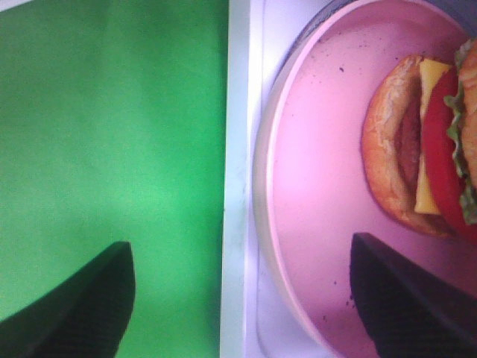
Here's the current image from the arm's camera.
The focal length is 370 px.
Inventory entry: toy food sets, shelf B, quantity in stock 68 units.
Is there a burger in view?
Yes, there is.
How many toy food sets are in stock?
There are 68 units in stock.
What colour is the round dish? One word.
Pink
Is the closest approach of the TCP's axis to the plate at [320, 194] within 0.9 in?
No.
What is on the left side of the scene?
A flat green surface with a pale strip along its edge fills the left side.
